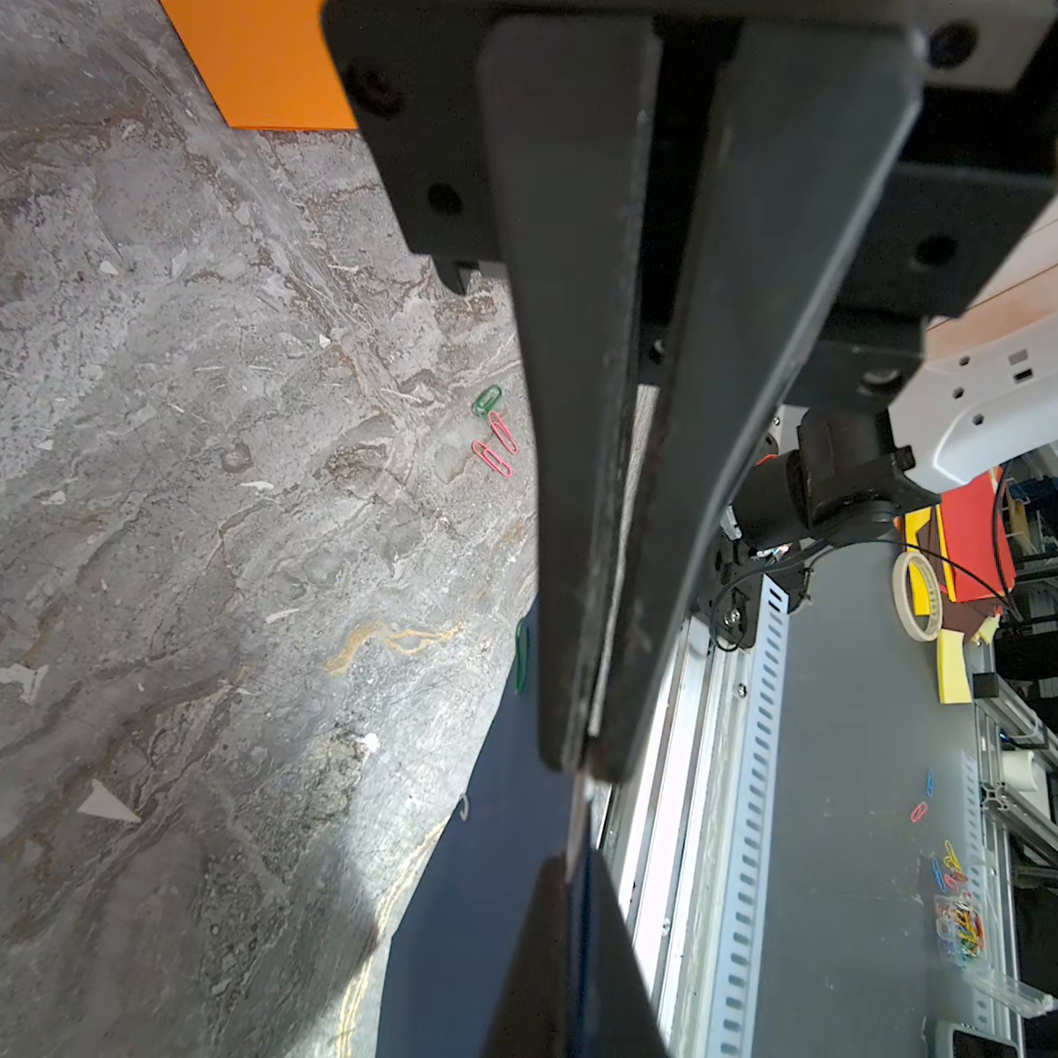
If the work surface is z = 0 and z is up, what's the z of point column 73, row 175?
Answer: Measured up from the work surface, point column 73, row 175 is at 0.000 m.
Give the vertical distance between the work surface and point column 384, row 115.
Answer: Relative to the work surface, the height of point column 384, row 115 is 0.217 m.
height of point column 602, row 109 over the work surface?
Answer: Point column 602, row 109 is 0.237 m above the work surface.
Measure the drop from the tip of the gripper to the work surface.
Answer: To bring its tips level with the work surface, the hand must descend 0.189 m.
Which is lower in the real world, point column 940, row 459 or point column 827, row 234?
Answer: The one that's lower is point column 940, row 459.
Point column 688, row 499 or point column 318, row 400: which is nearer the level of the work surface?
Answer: Of point column 688, row 499 and point column 318, row 400, point column 318, row 400 is lower.
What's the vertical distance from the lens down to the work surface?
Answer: The camera is 0.272 m above the work surface.
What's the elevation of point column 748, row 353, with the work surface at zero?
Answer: Measured up from the work surface, point column 748, row 353 is at 0.239 m.
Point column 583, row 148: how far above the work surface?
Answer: Point column 583, row 148 is 0.234 m above the work surface.
